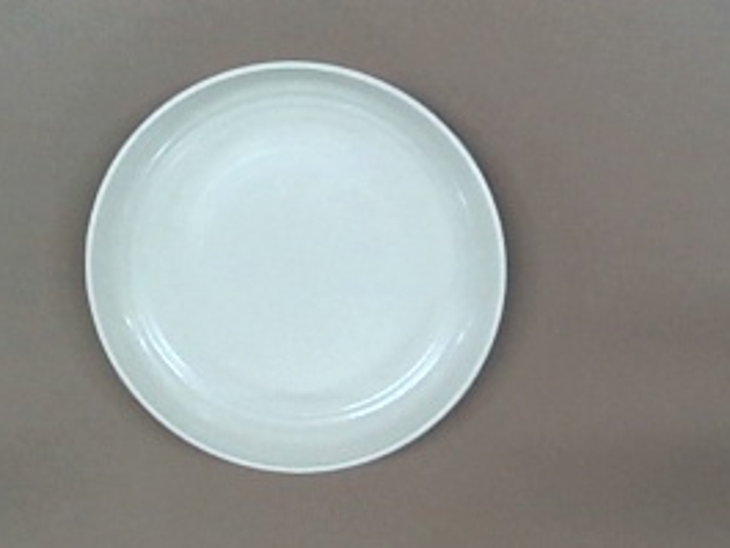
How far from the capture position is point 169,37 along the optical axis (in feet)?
1.68

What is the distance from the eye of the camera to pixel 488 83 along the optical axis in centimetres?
51.2

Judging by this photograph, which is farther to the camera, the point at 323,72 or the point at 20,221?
the point at 20,221

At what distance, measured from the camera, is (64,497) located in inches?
22.03

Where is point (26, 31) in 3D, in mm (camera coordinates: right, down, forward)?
(-159, -114, 515)

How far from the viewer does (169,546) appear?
56.3cm

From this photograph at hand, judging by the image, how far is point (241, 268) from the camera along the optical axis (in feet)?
1.74

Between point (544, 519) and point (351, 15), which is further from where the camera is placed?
point (544, 519)

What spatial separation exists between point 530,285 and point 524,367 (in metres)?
0.04

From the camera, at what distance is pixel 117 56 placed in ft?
1.69

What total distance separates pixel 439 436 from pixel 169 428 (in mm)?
138

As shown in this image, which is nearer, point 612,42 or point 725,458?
point 612,42

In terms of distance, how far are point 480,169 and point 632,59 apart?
0.295ft

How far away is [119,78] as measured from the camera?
518mm

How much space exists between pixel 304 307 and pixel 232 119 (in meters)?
0.10

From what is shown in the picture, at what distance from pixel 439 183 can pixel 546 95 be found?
0.221ft

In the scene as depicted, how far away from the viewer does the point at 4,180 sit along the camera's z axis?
52.9cm

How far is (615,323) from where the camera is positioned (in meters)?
0.53

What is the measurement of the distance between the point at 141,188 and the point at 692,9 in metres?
0.28

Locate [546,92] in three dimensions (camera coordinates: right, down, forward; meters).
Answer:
(0.088, -0.088, 0.512)

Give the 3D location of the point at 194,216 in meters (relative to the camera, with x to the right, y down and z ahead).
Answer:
(-0.082, -0.028, 0.524)
